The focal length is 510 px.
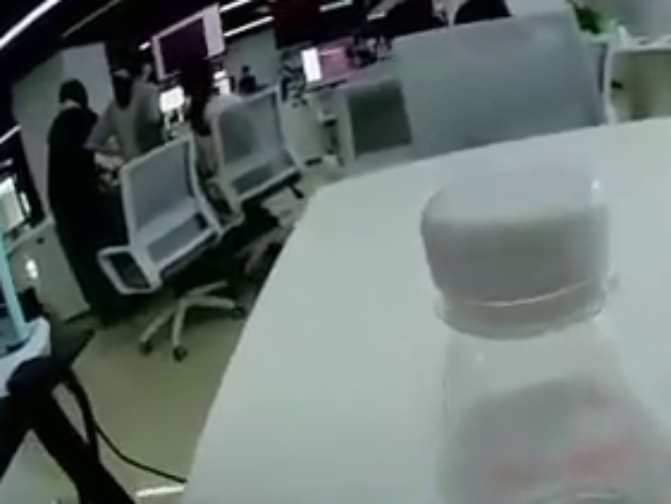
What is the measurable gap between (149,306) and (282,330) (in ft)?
9.19

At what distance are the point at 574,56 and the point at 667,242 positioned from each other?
0.82 meters

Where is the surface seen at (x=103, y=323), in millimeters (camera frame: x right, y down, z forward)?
(-1589, 389, 3101)

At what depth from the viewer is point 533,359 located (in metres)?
0.08

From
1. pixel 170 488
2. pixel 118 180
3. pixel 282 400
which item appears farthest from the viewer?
pixel 118 180

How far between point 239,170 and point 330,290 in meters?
2.25

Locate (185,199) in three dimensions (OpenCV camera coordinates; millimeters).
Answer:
(-752, -261, 2392)

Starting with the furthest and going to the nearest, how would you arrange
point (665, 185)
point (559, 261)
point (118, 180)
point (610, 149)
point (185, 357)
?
point (185, 357) > point (118, 180) > point (610, 149) > point (665, 185) > point (559, 261)

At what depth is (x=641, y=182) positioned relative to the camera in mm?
512

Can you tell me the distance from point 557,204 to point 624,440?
4.8cm

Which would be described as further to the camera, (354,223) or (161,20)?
(161,20)

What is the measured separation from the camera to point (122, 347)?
2691mm

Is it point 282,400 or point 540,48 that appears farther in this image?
point 540,48

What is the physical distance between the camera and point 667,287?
0.31 meters

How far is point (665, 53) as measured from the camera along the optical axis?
274.7 centimetres

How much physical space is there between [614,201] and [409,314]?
26.9cm

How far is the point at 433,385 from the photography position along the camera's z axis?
31.6 cm

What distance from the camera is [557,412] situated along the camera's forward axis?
0.259 feet

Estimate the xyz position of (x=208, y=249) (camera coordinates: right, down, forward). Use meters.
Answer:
(-0.677, -0.027, 2.615)

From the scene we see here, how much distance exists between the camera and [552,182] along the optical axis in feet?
0.25

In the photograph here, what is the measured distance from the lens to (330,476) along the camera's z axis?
276 mm

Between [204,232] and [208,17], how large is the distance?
142.0cm

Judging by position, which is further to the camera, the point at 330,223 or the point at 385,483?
the point at 330,223
